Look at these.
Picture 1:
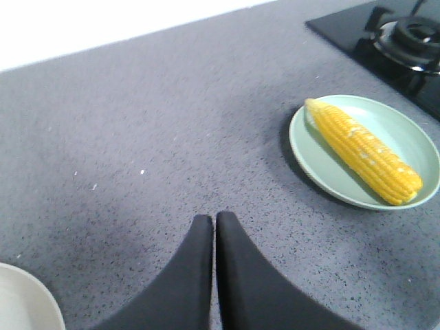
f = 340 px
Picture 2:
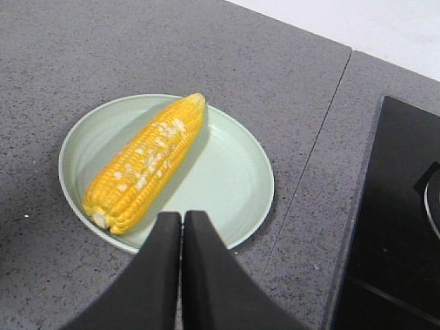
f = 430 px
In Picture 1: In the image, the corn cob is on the right.
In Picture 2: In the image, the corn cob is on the left.
